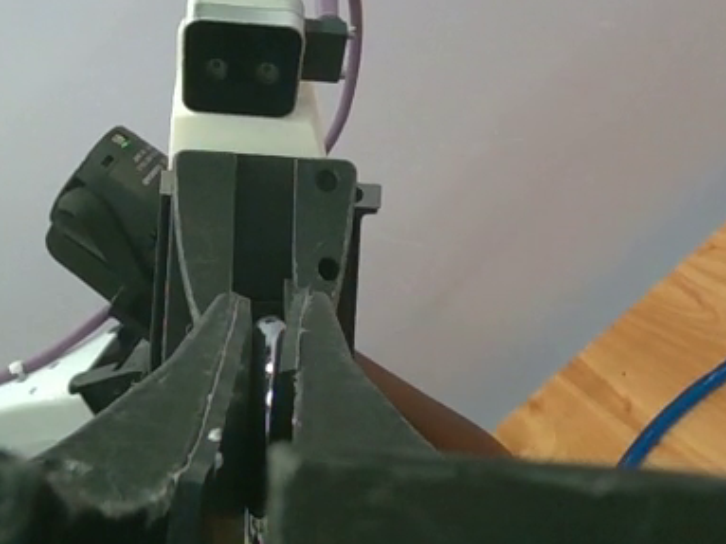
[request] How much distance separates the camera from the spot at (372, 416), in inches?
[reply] 3.5 in
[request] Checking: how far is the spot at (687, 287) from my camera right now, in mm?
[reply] 788 mm
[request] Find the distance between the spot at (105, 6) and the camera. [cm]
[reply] 70.4 cm
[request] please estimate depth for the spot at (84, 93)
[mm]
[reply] 719 mm
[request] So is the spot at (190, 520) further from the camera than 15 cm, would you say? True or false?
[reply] False
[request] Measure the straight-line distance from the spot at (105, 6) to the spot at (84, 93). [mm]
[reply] 81 mm
